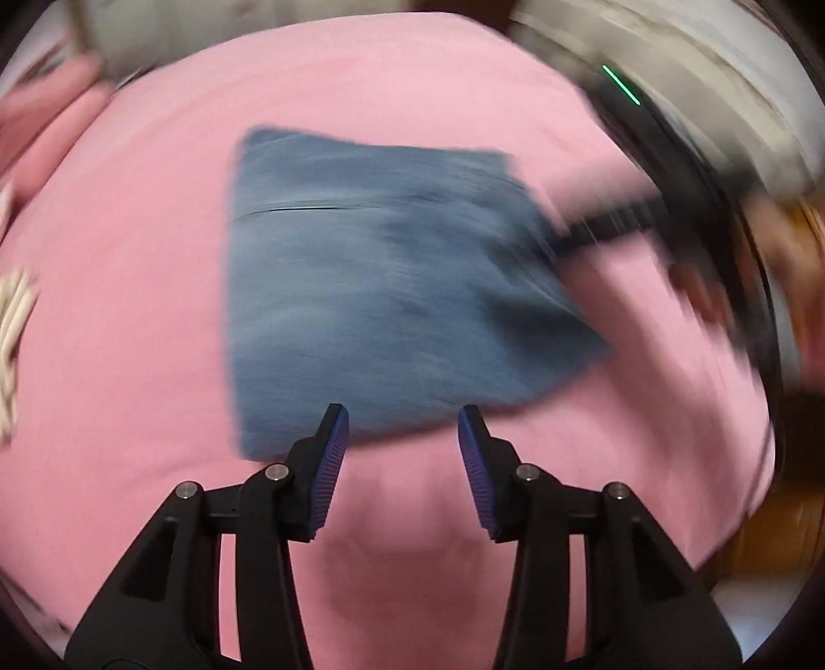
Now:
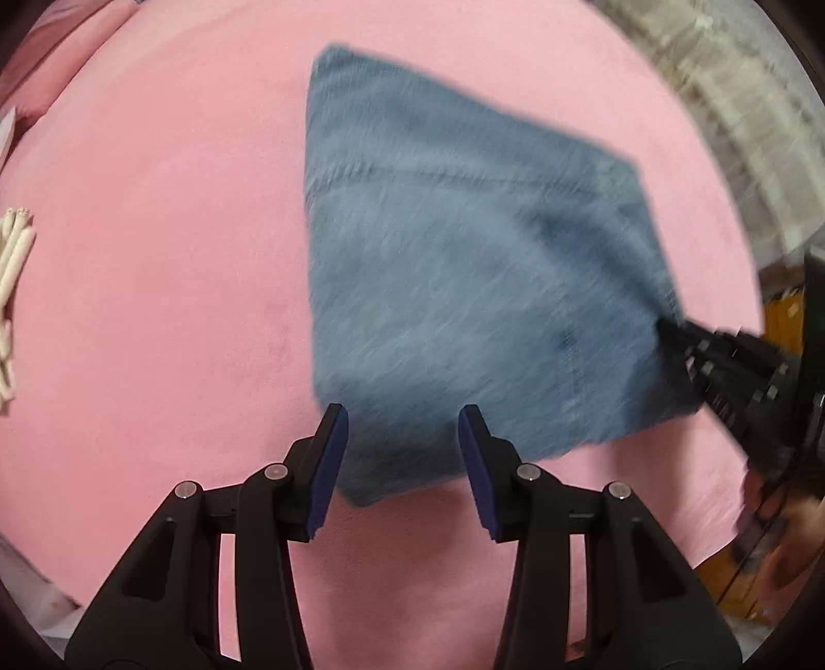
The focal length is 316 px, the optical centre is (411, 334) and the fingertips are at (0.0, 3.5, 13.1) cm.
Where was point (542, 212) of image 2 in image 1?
[399, 218]
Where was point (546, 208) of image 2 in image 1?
[402, 215]
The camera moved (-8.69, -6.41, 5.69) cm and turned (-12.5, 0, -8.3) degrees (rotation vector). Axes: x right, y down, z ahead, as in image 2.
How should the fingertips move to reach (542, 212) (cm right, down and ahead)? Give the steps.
Same point in image 1: (399, 218)
Lens distortion: too large to triangulate
Depth by eye ≈ 17.5 cm
Right of the camera ≈ 8.2 cm
Down from the camera ≈ -7.6 cm
Offset = (right, down, depth) - fingertips = (8.2, -7.6, 17.5) - (0.0, 3.5, 13.1) = (8.2, -11.1, 4.4) cm
Is that point where the fingertips would close? no
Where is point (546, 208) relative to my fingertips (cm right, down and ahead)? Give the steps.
Same point in image 1: (402, 215)
Lens distortion: too large to triangulate
Depth by eye ≈ 17.5 cm
Right of the camera ≈ 8.5 cm
Down from the camera ≈ -7.9 cm
Offset = (right, down, depth) - fingertips = (8.5, -7.9, 17.5) - (0.0, 3.5, 13.1) = (8.5, -11.4, 4.4) cm
Is that point where the fingertips would close? no
